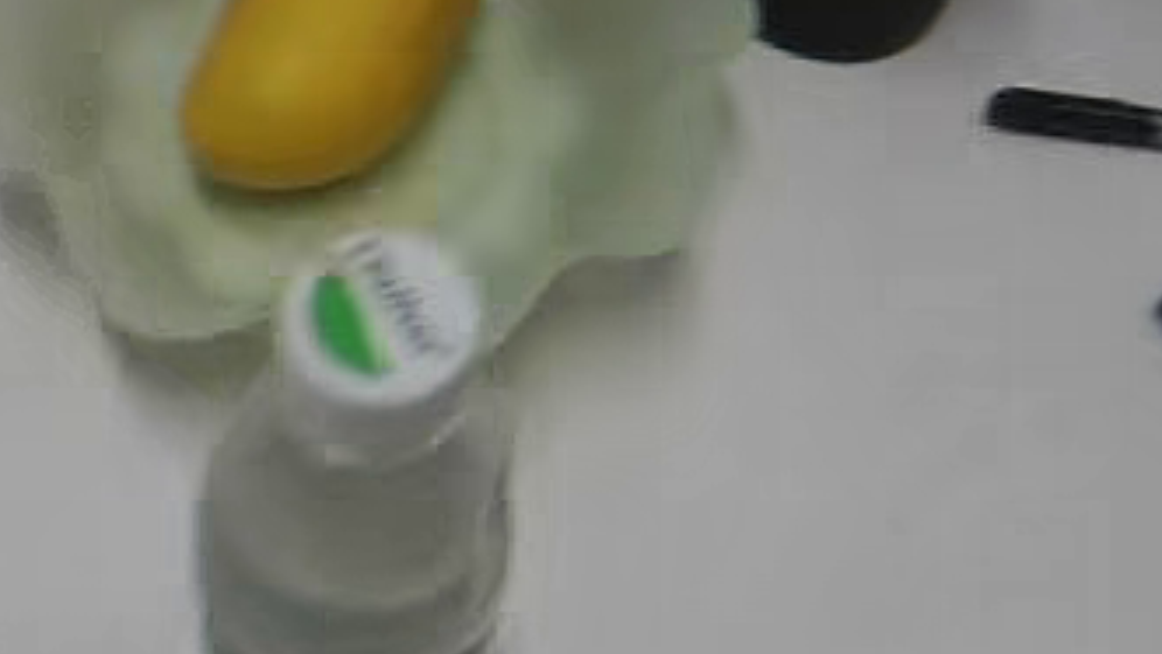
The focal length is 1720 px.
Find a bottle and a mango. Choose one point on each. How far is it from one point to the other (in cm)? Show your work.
Bottle: at (355, 480), depth ~ 28.4 cm
Mango: at (334, 43), depth ~ 44.7 cm
Offset in the image plane ~ 10.5 cm
Depth offset = 44.7 - 28.4 = 16.3 cm
Total distance = sqrt(offset in the image plane**2 + depth offset**2) = sqrt(10.5**2 + 16.3**2) = 19.4 cm
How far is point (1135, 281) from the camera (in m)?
0.49
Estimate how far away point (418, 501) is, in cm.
29.0
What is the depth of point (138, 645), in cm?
40.8
